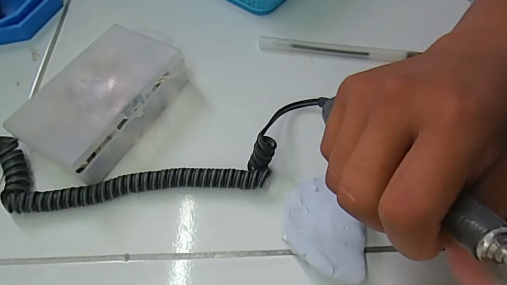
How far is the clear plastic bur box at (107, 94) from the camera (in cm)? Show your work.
Edge pixels: (154, 37), (48, 159)
Actual span ≈ 12.4 cm
Span in pixels = √((154 − 48)² + (159 − 37)²) = 162 px
Focal length ≈ 360 px
Distance from the camera = focal length × actual span / span in pixels = 360 × 12.4 / 162 = 27.6 cm
